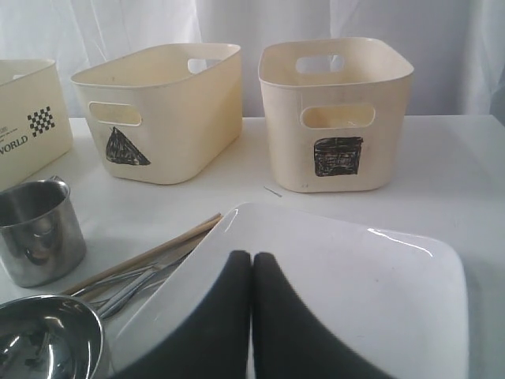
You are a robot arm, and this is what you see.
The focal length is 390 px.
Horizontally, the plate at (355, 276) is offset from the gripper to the right.
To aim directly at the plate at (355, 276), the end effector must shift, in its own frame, down.
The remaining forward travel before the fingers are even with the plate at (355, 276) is 0.186 metres.
